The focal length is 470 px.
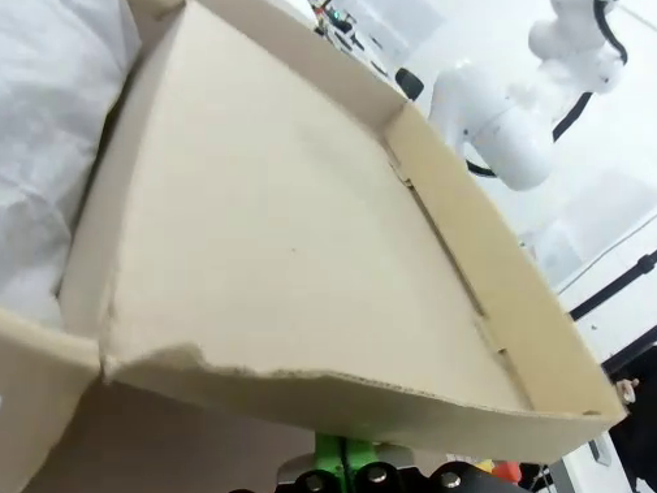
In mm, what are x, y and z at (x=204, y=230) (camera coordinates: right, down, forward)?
(-41, -6, 152)

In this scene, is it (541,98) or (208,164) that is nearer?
(208,164)

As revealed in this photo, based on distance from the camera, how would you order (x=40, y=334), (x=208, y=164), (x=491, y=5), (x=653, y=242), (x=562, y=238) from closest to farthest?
1. (x=40, y=334)
2. (x=208, y=164)
3. (x=562, y=238)
4. (x=653, y=242)
5. (x=491, y=5)

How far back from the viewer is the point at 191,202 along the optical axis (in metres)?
0.16

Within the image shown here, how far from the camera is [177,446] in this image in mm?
222

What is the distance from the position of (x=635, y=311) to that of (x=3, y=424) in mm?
2243

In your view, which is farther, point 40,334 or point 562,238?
point 562,238

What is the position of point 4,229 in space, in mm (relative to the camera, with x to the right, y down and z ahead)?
(-128, -10, 156)

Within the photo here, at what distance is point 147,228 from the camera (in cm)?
13.1

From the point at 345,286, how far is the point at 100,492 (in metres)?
0.15

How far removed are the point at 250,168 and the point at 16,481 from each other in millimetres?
157

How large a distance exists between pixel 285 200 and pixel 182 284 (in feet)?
0.30

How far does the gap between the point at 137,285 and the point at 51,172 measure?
0.384 ft

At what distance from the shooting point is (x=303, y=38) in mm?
356

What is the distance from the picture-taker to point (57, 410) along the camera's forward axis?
0.10 metres

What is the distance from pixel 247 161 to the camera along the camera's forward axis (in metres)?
0.21

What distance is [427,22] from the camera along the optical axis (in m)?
2.59

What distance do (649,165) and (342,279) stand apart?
226.0cm

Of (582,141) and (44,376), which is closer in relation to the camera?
(44,376)

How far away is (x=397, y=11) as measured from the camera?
2.60 meters

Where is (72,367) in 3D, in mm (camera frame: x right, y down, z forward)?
(-53, 24, 86)

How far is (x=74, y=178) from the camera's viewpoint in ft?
0.68

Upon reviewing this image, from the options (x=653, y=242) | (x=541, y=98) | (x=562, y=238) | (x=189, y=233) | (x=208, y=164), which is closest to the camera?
(x=189, y=233)
